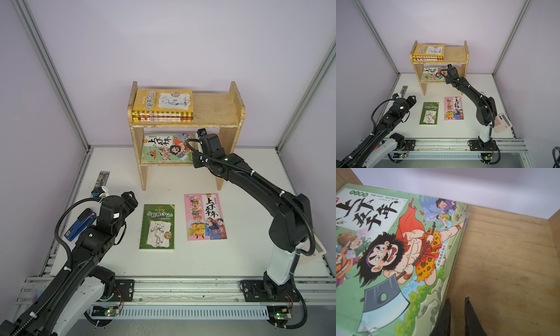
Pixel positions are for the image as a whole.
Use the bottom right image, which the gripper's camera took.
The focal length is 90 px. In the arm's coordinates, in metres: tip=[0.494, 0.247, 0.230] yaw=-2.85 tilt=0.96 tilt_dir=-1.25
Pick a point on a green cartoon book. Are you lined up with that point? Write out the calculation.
Green cartoon book: pixel (390, 255)
Spot straight below the gripper: (457, 303)
Gap right in the image ≈ -0.080 m
Gap up in the image ≈ 0.047 m
Image right, in the arm's axes = (cos(yaw), sin(yaw)) = (cos(-2.85), sin(-2.85)) = (-0.958, -0.287)
Image up, in the arm's axes = (-sin(yaw), cos(yaw)) = (0.287, -0.958)
Move = gap right · image right + gap up · image up = -0.080 · (-0.958, -0.287) + 0.047 · (0.287, -0.958) = (0.090, -0.022) m
New position = tip + move = (0.494, 0.247) + (0.090, -0.022) = (0.584, 0.225) m
Length of the move = √(0.090² + (-0.022)²) = 0.093 m
Lined up (within 0.02 m)? 0.093 ≥ 0.02, so no
